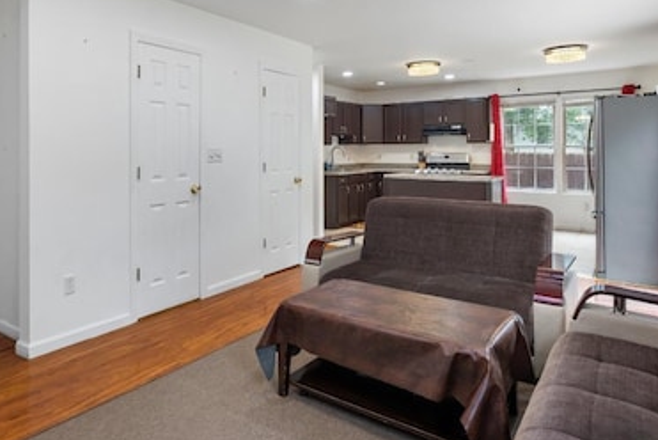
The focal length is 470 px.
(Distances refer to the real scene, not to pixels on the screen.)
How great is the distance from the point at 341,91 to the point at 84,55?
20.0 ft

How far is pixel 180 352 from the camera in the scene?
3.00 metres

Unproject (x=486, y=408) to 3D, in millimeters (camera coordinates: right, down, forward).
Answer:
(563, 670, 1875)

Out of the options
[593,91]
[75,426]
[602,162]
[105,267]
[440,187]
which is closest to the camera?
[75,426]

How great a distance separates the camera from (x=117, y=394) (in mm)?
2488

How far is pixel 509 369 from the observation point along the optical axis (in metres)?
2.13

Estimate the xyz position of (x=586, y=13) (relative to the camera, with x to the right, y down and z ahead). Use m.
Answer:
(2.17, -1.77, 4.00)

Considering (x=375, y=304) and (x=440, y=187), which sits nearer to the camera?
(x=375, y=304)

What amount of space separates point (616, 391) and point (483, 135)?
677 centimetres

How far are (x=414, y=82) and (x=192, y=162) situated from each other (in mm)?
5416

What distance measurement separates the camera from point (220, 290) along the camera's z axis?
165 inches

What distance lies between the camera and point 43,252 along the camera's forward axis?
2.86 meters

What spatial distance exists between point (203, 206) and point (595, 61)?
540 cm

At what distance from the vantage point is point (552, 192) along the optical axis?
771 centimetres

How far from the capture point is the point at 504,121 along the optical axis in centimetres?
791

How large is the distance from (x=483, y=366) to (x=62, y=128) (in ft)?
8.88

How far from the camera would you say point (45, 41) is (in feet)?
8.86

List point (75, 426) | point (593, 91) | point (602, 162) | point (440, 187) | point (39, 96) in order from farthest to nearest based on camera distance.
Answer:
point (593, 91)
point (440, 187)
point (602, 162)
point (39, 96)
point (75, 426)

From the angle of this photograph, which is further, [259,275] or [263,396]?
[259,275]

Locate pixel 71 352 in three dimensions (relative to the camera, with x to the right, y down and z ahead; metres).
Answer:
(-1.61, 0.80, 2.96)

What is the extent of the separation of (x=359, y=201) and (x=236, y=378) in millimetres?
5569

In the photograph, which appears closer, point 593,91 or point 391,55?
point 391,55

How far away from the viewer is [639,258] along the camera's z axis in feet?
14.9
